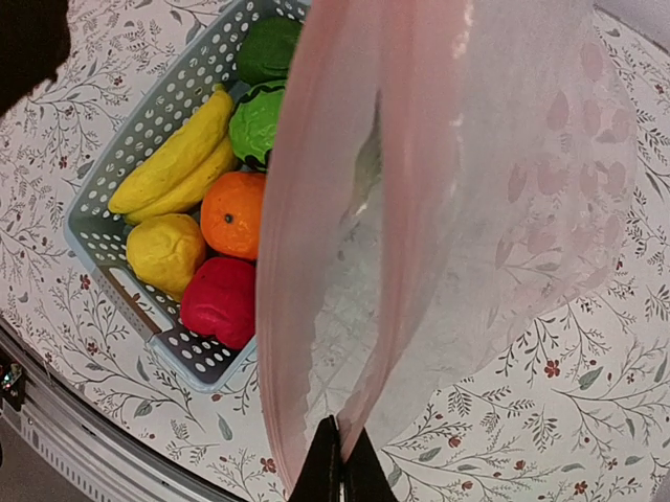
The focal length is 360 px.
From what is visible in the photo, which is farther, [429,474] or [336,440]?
[429,474]

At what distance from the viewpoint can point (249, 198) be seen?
0.253 meters

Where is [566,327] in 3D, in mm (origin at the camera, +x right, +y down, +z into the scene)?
(218, 75, 285)

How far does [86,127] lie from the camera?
0.357 meters

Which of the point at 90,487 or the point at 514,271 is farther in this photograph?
the point at 90,487

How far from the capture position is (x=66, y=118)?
36.3 centimetres

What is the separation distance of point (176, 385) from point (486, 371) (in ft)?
0.983

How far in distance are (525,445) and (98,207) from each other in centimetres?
46.9

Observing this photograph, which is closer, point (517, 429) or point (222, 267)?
point (222, 267)

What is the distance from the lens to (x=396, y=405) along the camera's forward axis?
0.949ft

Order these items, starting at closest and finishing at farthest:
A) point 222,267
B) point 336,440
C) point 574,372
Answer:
1. point 336,440
2. point 222,267
3. point 574,372

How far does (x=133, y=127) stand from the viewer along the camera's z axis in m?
0.262

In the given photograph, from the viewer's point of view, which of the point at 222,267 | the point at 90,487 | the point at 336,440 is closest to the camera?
the point at 336,440

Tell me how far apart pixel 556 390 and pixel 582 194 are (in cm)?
19.2

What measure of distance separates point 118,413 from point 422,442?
1.076 ft

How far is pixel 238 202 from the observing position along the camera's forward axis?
251mm

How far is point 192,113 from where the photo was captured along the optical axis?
0.313 meters

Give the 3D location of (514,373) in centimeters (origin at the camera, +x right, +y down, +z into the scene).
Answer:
(16.4, 11.5, 28.8)

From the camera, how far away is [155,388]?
1.053 feet

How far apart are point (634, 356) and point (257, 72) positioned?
463 millimetres

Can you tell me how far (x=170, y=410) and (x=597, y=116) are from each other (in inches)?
21.67

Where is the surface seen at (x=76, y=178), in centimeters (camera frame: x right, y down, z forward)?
(-31.8, -8.7, 35.2)

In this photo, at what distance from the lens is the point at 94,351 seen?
0.332 meters
